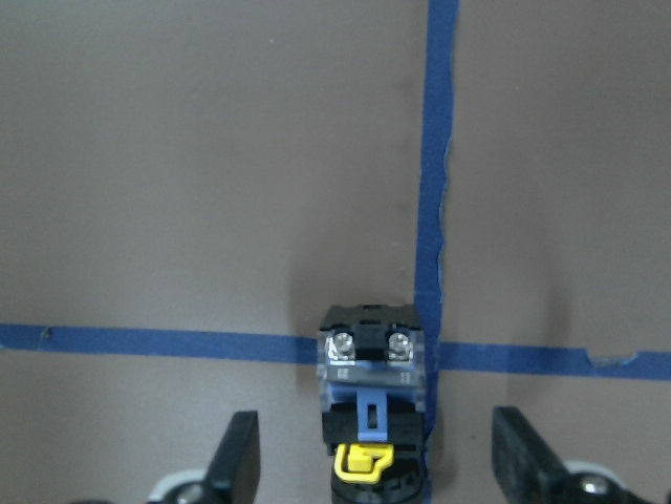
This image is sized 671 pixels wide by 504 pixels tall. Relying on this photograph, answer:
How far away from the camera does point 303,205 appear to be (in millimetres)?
169

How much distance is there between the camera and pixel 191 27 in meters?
0.167

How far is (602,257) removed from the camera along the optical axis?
0.162 meters

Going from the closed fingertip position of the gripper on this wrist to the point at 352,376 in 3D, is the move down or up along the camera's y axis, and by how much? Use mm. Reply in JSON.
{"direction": "up", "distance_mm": 23}

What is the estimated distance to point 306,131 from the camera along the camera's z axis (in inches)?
6.56

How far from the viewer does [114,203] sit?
0.175 meters

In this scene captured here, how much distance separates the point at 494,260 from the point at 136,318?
0.129 metres

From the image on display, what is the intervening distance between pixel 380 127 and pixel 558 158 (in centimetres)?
6.0

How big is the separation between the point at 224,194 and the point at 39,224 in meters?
0.071

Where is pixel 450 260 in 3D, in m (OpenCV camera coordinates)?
(0.039, 0.002, 0.166)

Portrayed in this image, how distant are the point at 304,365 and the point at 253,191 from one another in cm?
6.4

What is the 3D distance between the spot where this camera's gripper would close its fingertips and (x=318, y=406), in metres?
0.024

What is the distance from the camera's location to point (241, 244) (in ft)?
0.565

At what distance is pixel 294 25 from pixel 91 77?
0.074 m

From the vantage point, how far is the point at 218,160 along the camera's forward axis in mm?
170

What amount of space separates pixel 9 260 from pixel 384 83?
15.1 cm

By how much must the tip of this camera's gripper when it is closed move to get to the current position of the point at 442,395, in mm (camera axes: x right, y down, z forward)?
(25, -8, 10)

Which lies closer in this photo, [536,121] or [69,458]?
[536,121]

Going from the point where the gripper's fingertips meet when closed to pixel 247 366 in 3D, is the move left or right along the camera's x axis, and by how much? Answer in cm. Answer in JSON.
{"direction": "left", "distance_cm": 4.4}

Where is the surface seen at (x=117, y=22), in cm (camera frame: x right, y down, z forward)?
(-7.6, -8.1, 16.9)

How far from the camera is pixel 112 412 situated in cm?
18.2

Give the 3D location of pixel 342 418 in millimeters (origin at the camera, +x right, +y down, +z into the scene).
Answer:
(2, 47, 140)

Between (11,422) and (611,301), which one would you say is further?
(11,422)

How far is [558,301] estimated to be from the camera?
0.164 metres
